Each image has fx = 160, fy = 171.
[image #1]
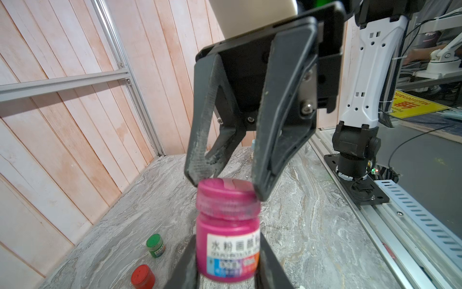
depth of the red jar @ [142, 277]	29.7 cm
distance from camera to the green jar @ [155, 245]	35.2 cm
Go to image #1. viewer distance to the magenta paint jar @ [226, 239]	6.8 cm
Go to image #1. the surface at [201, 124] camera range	9.8 cm
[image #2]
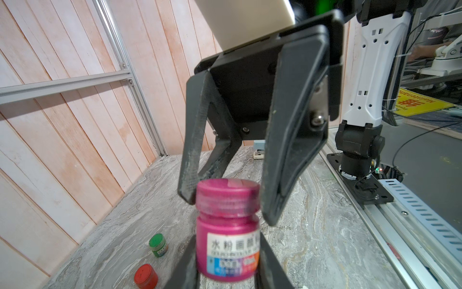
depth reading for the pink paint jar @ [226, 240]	6.8 cm
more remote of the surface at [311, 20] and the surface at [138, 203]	the surface at [138, 203]
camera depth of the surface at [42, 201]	39.9 cm
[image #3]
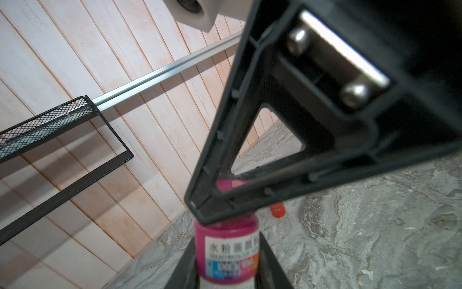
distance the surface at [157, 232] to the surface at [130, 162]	22.0 cm
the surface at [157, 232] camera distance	50.7 cm
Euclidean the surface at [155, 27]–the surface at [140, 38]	5.4 cm
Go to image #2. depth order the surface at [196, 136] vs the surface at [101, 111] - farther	the surface at [101, 111]
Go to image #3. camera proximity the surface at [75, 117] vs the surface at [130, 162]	the surface at [75, 117]
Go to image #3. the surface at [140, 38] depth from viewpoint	43.9 cm
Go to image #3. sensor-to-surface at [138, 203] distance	47.7 cm
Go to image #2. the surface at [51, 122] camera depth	43.5 cm
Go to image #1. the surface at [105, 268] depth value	36.7 cm
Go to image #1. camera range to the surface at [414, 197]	36.0 cm
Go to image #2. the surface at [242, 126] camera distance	14.1 cm
